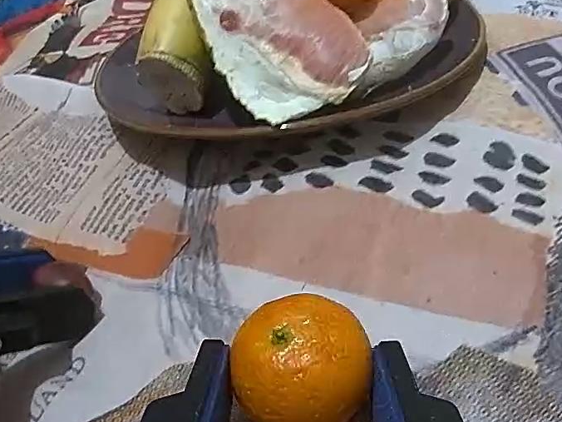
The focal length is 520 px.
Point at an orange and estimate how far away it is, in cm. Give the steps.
Location: (299, 363)
Endpoints: (229, 366), (372, 366)
Span in the image = 372 - 229 = 143 px
Real span ≈ 3.1 cm
Distance = focal length × real span / span in the image = 520 × 3.1 / 143 = 11.3 cm
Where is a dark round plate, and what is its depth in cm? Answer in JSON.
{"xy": [460, 47], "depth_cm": 20.5}
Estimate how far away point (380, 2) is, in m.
0.21
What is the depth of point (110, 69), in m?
0.25
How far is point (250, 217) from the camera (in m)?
0.18
